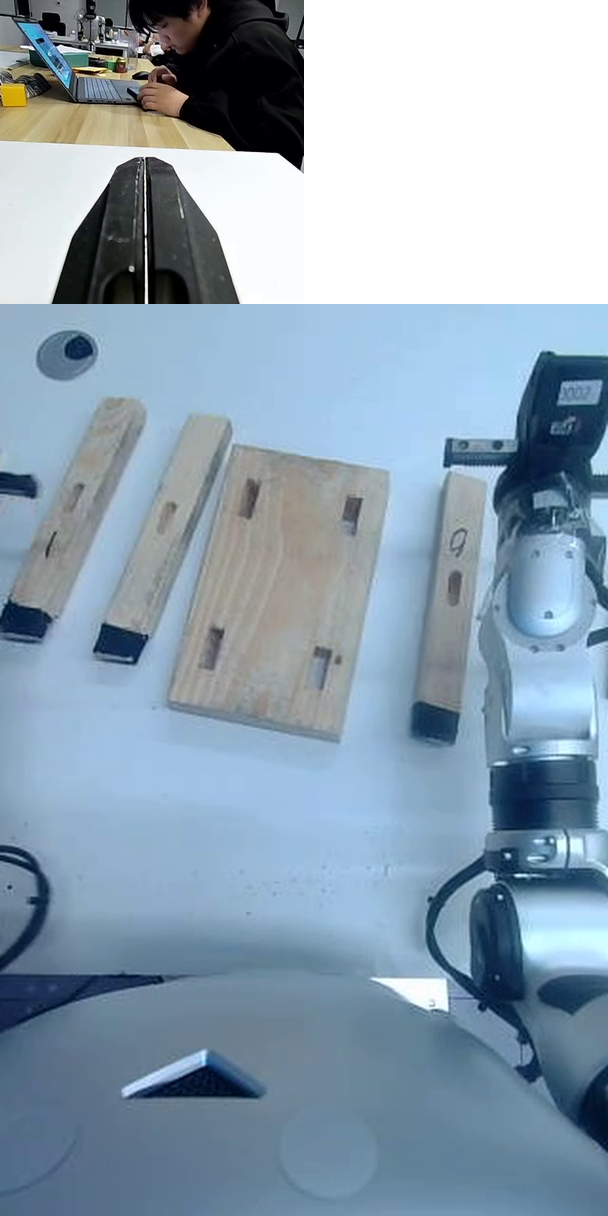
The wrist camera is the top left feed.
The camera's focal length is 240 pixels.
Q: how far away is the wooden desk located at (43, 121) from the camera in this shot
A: 516 millimeters
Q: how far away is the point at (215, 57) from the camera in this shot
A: 608 millimeters
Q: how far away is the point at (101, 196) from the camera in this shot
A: 68 millimeters
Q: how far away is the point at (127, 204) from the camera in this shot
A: 65 millimeters
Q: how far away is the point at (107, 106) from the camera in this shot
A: 695 millimeters
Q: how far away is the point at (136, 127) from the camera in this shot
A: 551 millimeters
